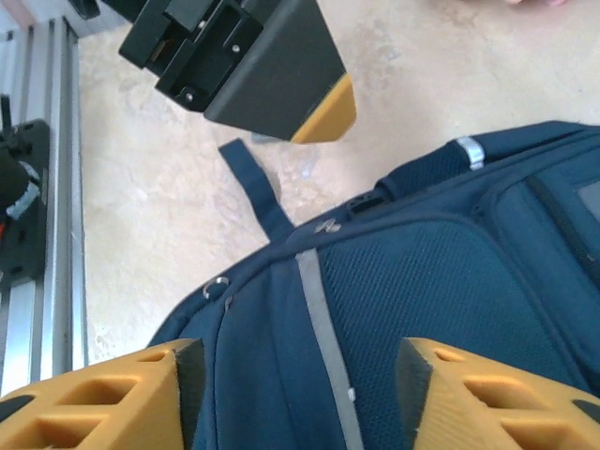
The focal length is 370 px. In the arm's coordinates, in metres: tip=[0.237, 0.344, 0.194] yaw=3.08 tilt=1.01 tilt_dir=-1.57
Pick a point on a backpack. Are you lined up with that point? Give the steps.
Backpack: pixel (470, 250)
Where the gripper would land, going straight down: (330, 414)
Offset right in the picture ≈ 0.082 m
Offset up in the picture ≈ 0.072 m
Picture right, in the arm's axes = (cos(yaw), sin(yaw)) = (cos(3.08), sin(3.08)) = (-0.998, 0.062)
Picture up, in the arm's axes = (-sin(yaw), cos(yaw)) = (-0.062, -0.998)
Move = offset right × picture right + offset up × picture up = 0.082 × (-0.998, 0.062) + 0.072 × (-0.062, -0.998) = (-0.086, -0.067) m
Goal = tip + move = (0.237, 0.344) + (-0.086, -0.067) = (0.151, 0.277) m
Distance to move = √((-0.086)² + (-0.067)²) = 0.109 m
Lined up (within 0.02 m)? 0.109 ≥ 0.02, so no
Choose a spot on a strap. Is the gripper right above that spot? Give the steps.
Strap: pixel (274, 220)
Where the gripper would land, going straight down: (330, 414)
Offset right in the picture ≈ -0.042 m
Offset up in the picture ≈ 0.149 m
Picture right, in the arm's axes = (cos(yaw), sin(yaw)) = (cos(3.08), sin(3.08)) = (-0.998, 0.062)
Picture up, in the arm's axes = (-sin(yaw), cos(yaw)) = (-0.062, -0.998)
Move = offset right × picture right + offset up × picture up = -0.042 × (-0.998, 0.062) + 0.149 × (-0.062, -0.998) = (0.033, -0.151) m
Goal = tip + move = (0.237, 0.344) + (0.033, -0.151) = (0.270, 0.193) m
Distance to move = √(0.033² + (-0.151)²) = 0.155 m
Lined up (within 0.02 m)? 0.155 ≥ 0.02, so no
